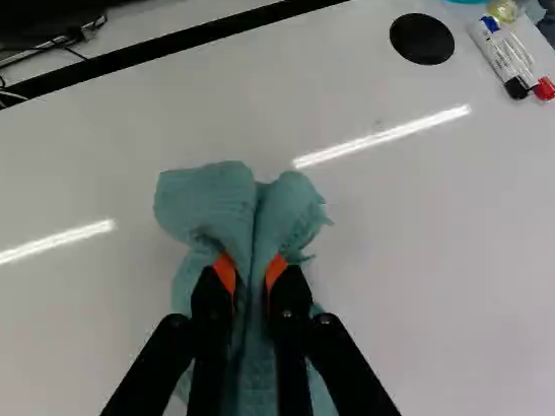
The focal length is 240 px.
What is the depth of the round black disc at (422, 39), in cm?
32.6
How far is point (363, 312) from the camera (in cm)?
25.3
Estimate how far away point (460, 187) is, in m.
0.283
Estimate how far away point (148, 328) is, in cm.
24.9
